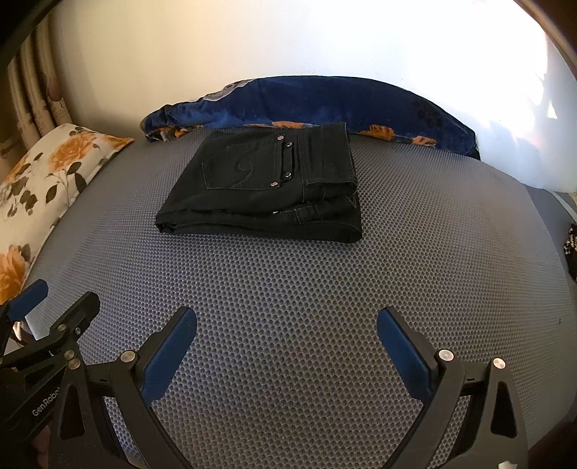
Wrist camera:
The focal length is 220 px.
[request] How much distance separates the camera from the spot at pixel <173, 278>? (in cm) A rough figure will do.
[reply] 23 cm
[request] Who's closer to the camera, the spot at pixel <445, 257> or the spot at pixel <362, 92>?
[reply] the spot at pixel <445, 257>
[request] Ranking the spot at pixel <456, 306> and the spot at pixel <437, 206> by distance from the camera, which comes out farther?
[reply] the spot at pixel <437, 206>
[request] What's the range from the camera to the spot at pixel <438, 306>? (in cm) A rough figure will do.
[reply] 19 cm
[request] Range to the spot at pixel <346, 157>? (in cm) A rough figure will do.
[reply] 27 cm
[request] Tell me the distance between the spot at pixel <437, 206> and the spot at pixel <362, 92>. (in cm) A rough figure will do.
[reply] 26 cm
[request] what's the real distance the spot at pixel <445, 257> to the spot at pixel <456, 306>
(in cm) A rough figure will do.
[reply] 7 cm
